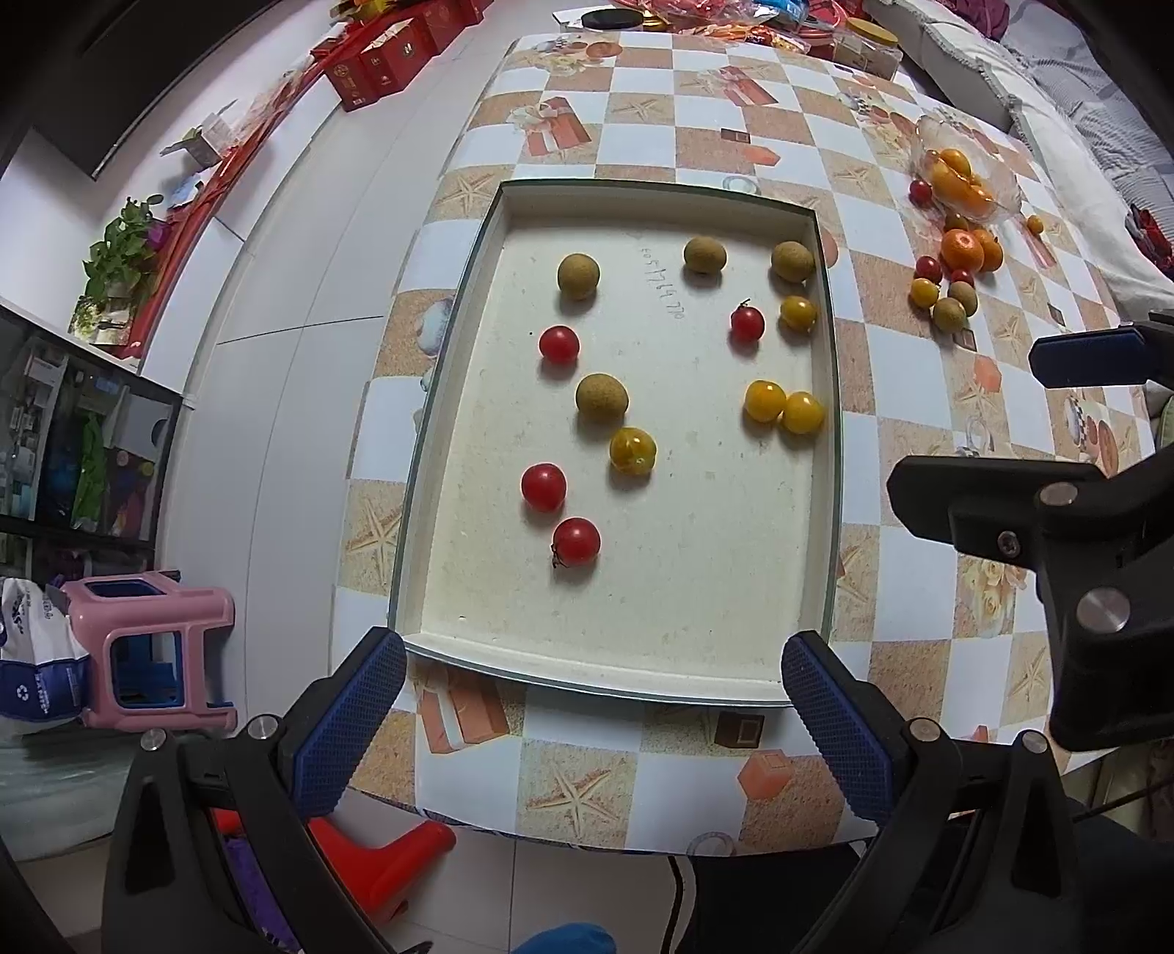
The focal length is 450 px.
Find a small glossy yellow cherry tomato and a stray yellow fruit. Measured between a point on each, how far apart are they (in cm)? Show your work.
Small glossy yellow cherry tomato: pixel (633, 448), depth ~ 21.9 cm
Stray yellow fruit: pixel (764, 402), depth ~ 21.9 cm
Difference across the image ~ 7.4 cm
Depth difference = 21.9 - 21.9 = 0.0 cm
Distance = sqrt(difference across the image**2 + depth difference**2) = sqrt(7.4**2 + 0.0**2) = 7.4 cm
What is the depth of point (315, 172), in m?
1.100
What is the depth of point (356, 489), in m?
0.249
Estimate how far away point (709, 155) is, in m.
0.277
